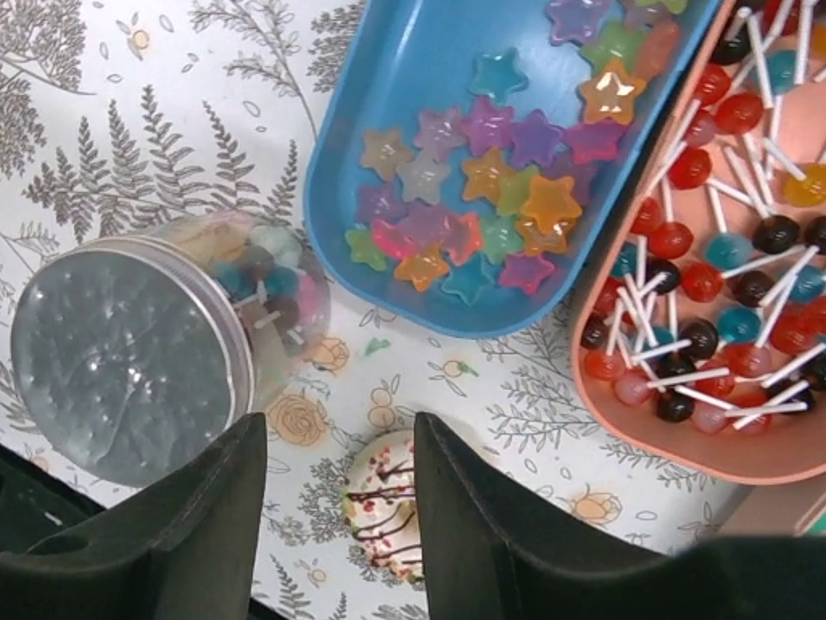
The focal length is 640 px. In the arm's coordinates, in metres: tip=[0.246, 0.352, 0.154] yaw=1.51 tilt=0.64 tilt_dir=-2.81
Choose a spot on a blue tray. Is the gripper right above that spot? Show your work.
Blue tray: pixel (450, 8)
Going straight down, the gripper lands at: (411, 329)
Offset right in the image ≈ 0.004 m
Offset up in the image ≈ 0.115 m
Image right, in the arm's axes = (cos(yaw), sin(yaw)) = (cos(1.51), sin(1.51)) = (0.061, 0.998)
Image up, in the arm's axes = (-sin(yaw), cos(yaw)) = (-0.998, 0.061)
Move = offset right * image right + offset up * image up = 0.004 * (0.061, 0.998) + 0.115 * (-0.998, 0.061) = (-0.115, 0.011) m
Goal = tip + move = (0.246, 0.352) + (-0.115, 0.011) = (0.131, 0.363) m
Length of the move = sqrt((-0.115)^2 + 0.011^2) = 0.116 m
Lined up (within 0.02 m)? 0.116 >= 0.02, so no
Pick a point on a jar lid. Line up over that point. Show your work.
Jar lid: pixel (131, 359)
Going straight down, the gripper lands at: (411, 329)
Offset right in the image ≈ -0.081 m
Offset up in the image ≈ -0.001 m
Image right, in the arm's axes = (cos(yaw), sin(yaw)) = (cos(1.51), sin(1.51)) = (0.061, 0.998)
Image up, in the arm's axes = (-sin(yaw), cos(yaw)) = (-0.998, 0.061)
Move = offset right * image right + offset up * image up = -0.081 * (0.061, 0.998) + (-0.001) * (-0.998, 0.061) = (-0.004, -0.081) m
Goal = tip + move = (0.246, 0.352) + (-0.004, -0.081) = (0.242, 0.271) m
Length of the move = sqrt((-0.004)^2 + (-0.081)^2) = 0.081 m
Lined up to begin with (within 0.02 m)? 0.081 >= 0.02, so no
